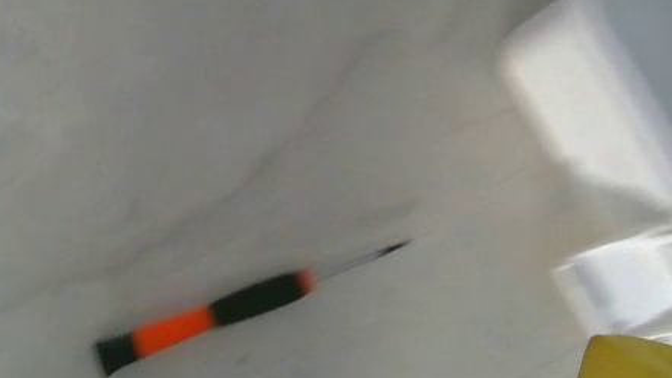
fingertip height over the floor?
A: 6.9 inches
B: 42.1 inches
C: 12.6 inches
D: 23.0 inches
A
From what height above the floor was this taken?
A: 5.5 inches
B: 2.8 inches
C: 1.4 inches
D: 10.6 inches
D
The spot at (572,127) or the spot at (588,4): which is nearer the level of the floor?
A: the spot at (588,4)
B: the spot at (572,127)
B
